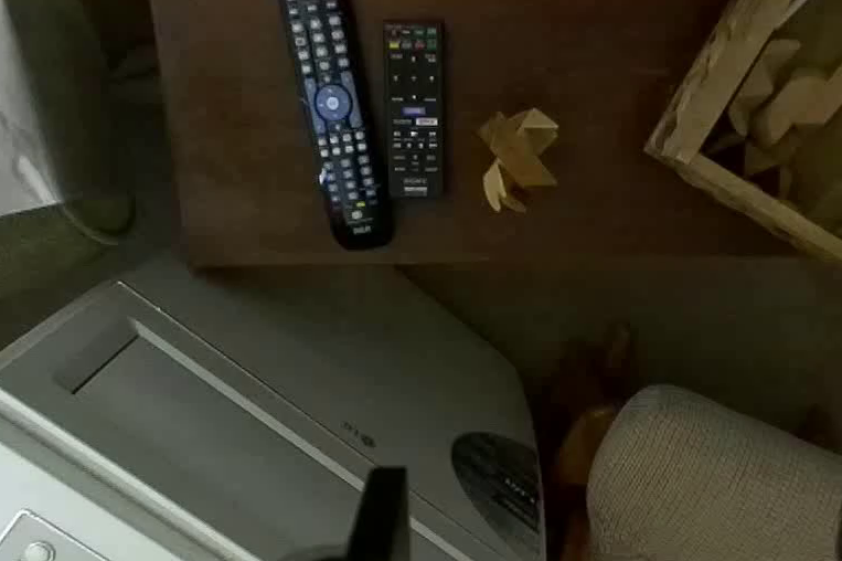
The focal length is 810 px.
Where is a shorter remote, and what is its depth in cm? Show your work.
Position in the image: (414, 39)
Edge pixels: (387, 109), (443, 108)
Size in pixels = sqrt((443 - 387)^2 + (109 - 108)^2) = 56 px
True size ≈ 4.4 cm
Distance from the camera = focal length * true size / size in pixels = 810 * 4.4 / 56 = 63.6 cm
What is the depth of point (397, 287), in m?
1.202
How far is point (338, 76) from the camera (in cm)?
62.1
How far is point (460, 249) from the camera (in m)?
0.685
